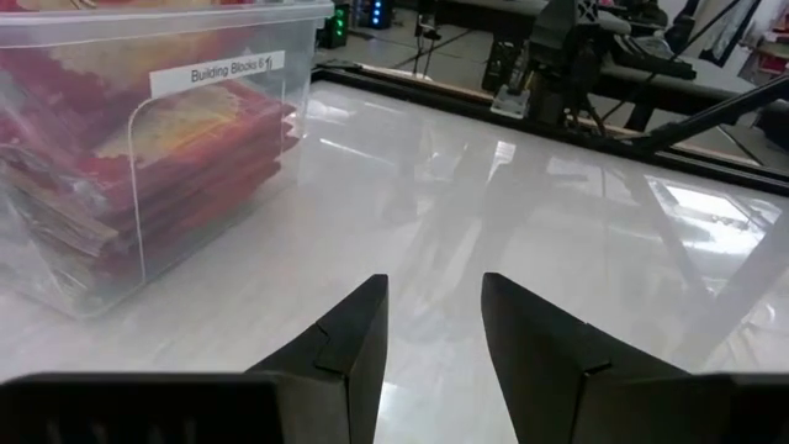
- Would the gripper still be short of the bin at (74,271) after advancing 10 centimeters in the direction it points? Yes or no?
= No
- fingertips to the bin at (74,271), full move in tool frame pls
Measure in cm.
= 17.3 left, then 3.4 down, then 8.1 forward
